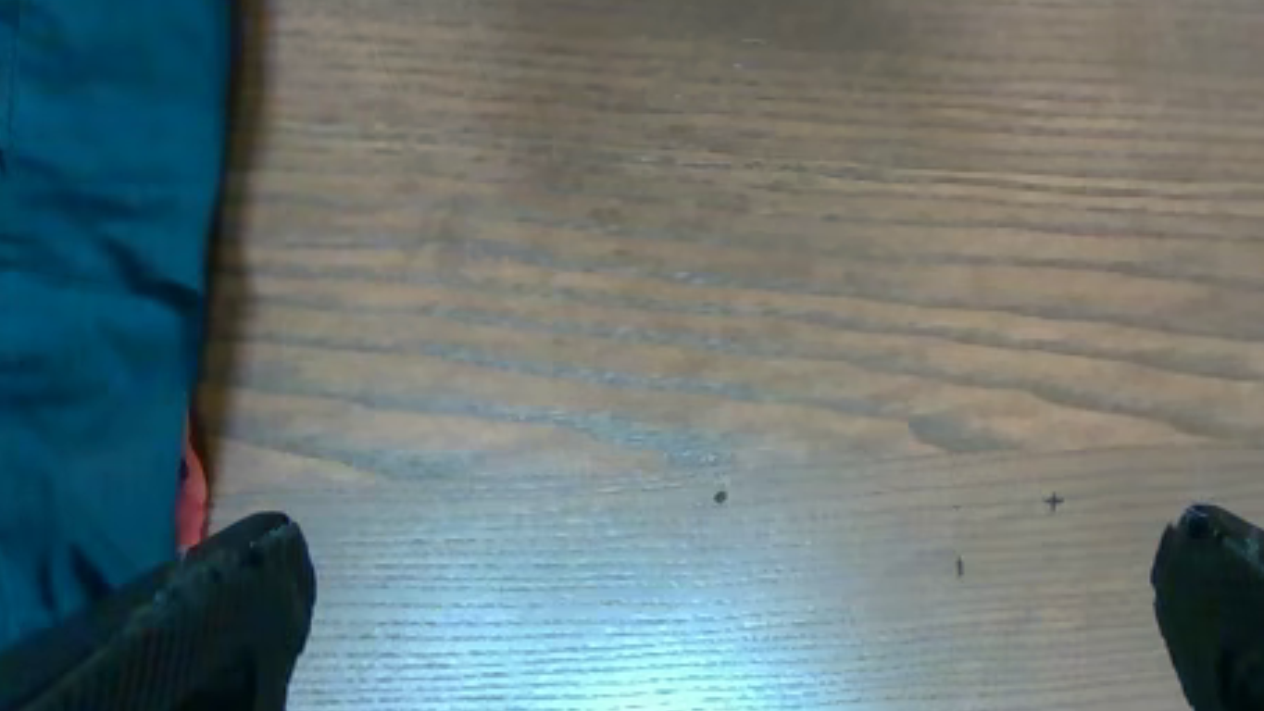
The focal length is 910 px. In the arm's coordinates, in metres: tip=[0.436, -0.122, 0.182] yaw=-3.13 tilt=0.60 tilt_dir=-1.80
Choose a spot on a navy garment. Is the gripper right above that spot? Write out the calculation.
Navy garment: pixel (37, 20)
Spot straight below the gripper: (630, 423)
Error right in the image: about -0.154 m
Error up in the image: about 0.103 m
Image right, in the arm's axes = (cos(yaw), sin(yaw)) = (cos(-3.13), sin(-3.13)) = (-1.000, -0.012)
Image up, in the arm's axes = (-sin(yaw), cos(yaw)) = (0.012, -1.000)
Move = error right * image right + error up * image up = -0.154 * (-1.000, -0.012) + 0.103 * (0.012, -1.000) = (0.155, -0.101) m
Target = tip + move = (0.436, -0.122) + (0.155, -0.101) = (0.591, -0.223) m
Length of the move = sqrt(0.155^2 + (-0.101)^2) = 0.185 m
Lined up (within 0.02 m)? 0.185 >= 0.02, so no
